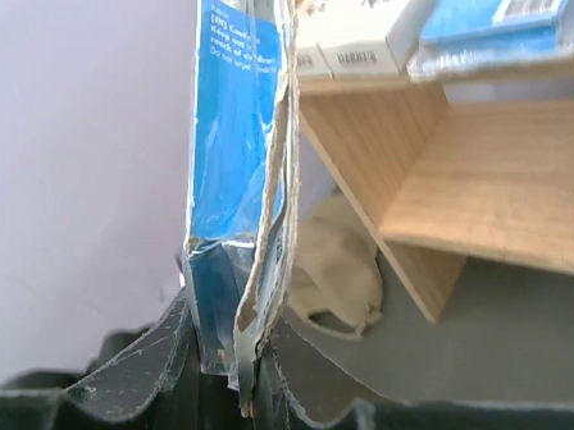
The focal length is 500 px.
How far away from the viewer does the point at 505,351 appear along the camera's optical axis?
631mm

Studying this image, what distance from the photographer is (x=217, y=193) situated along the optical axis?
3.84 inches

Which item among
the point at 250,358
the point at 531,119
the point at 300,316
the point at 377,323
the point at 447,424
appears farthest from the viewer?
the point at 300,316

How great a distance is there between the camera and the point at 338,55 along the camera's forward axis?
1.210ft

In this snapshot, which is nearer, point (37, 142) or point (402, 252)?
point (402, 252)

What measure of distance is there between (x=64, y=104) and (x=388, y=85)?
1.622 ft

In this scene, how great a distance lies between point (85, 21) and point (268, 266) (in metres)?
0.699

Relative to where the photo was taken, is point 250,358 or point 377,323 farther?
point 377,323

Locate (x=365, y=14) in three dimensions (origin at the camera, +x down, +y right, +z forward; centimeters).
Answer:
(-14.0, 5.4, 36.0)

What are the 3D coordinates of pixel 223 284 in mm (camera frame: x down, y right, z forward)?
(14, -13, 100)

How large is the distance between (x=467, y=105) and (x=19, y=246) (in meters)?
0.613

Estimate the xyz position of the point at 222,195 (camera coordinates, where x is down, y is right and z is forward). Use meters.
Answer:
(-0.004, -0.013, 0.098)

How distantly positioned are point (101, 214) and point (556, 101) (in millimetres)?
608

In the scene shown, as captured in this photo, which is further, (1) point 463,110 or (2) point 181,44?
(2) point 181,44

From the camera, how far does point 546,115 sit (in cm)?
55.2

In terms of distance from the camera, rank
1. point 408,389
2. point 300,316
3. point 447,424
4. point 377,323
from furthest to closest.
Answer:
point 300,316 > point 377,323 > point 408,389 > point 447,424

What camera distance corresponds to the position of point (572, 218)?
0.463 metres

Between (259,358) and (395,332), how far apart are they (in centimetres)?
66.0

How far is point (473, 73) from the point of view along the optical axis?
32.1 centimetres

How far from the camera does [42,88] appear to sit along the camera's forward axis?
65.3 cm

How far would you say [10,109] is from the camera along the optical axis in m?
0.628

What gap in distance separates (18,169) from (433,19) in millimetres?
558

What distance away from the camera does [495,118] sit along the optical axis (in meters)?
0.585
